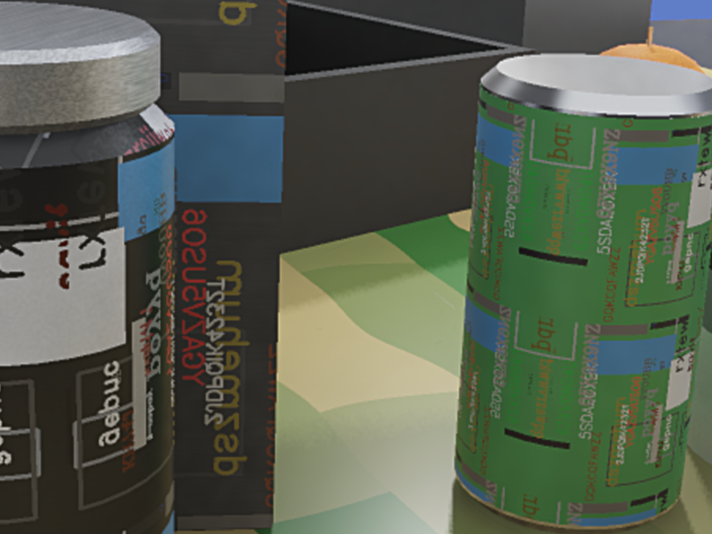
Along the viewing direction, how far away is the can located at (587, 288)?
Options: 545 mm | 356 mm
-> 356 mm
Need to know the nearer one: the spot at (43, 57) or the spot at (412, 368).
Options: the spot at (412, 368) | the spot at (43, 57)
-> the spot at (43, 57)
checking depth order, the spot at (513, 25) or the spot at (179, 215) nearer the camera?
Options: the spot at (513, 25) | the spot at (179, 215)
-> the spot at (179, 215)
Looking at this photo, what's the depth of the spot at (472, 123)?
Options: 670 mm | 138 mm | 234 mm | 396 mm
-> 670 mm
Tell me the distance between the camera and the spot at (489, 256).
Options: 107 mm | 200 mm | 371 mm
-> 371 mm
